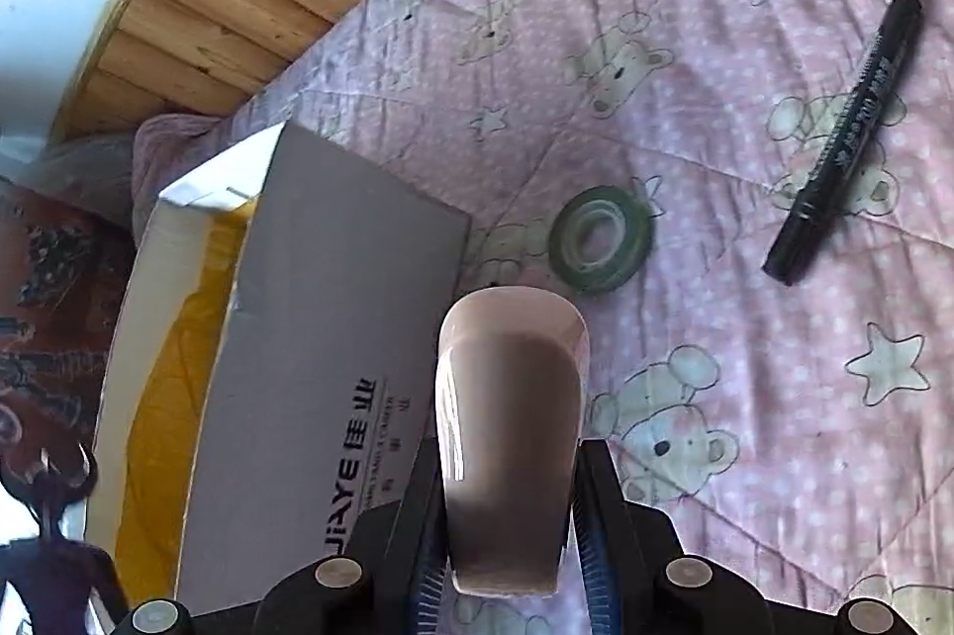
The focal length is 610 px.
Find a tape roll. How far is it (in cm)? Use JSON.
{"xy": [601, 238], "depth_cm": 26.2}
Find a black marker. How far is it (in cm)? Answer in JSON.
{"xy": [815, 207], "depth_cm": 19.6}
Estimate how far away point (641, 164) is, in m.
0.264
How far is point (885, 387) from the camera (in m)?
0.170
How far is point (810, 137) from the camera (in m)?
0.212
